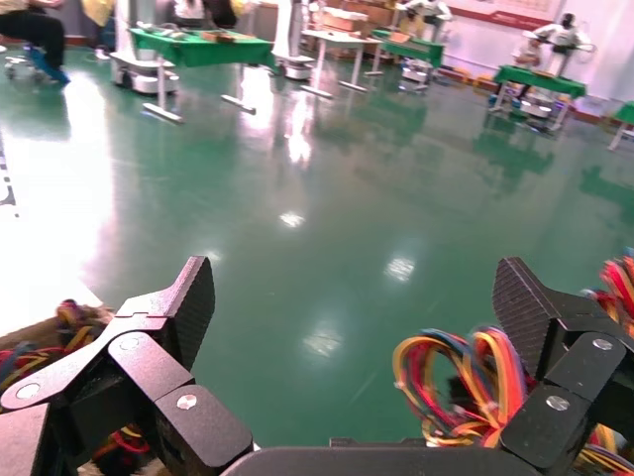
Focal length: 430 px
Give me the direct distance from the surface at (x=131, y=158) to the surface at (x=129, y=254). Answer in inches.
~43.2 in
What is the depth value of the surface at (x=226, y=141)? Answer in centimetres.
~332.4 cm
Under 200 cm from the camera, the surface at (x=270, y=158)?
no
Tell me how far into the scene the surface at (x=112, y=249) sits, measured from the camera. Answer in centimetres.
~206.1 cm
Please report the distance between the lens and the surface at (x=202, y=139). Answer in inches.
~130.8 in
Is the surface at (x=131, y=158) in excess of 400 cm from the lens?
no
